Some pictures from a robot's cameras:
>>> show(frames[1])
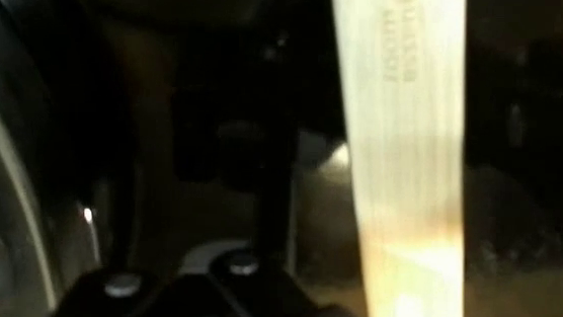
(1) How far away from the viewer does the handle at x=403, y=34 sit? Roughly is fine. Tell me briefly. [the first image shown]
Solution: Roughly 14 cm from the viewpoint.
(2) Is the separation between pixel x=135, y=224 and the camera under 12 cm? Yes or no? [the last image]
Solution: No.
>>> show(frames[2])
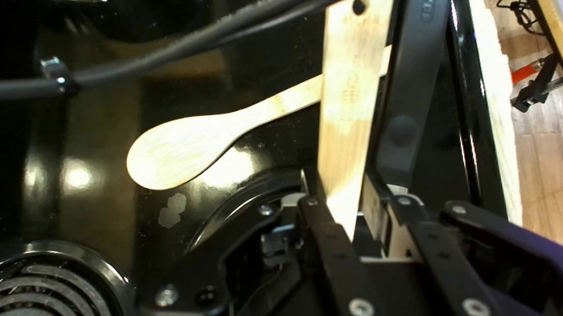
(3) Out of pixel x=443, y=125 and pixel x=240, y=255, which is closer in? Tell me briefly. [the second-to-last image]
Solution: Pixel x=240, y=255 is closest.
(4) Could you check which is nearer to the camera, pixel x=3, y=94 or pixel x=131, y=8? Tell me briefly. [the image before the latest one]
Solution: The nearer one is pixel x=3, y=94.
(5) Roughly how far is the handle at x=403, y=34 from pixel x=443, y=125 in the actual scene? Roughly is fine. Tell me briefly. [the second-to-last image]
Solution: Close to 2 cm.
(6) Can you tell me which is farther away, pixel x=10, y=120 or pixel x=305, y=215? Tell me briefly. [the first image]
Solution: Pixel x=305, y=215 is the more distant one.
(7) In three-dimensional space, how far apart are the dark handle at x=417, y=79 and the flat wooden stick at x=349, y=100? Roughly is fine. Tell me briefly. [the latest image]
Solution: Roughly 9 cm.
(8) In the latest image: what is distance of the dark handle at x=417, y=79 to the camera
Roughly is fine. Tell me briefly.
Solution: The dark handle at x=417, y=79 sits about 20 cm away.
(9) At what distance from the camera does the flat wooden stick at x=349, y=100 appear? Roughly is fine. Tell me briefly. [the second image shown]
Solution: Approximately 14 cm.
